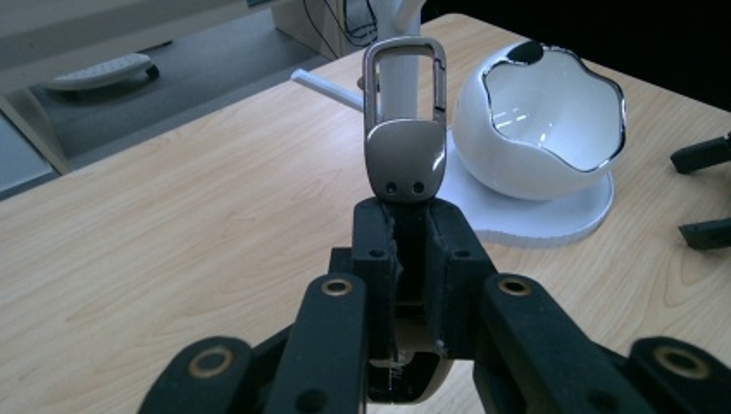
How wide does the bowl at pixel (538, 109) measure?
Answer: ~12.3 cm.
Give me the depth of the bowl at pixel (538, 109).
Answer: ~34.7 cm.
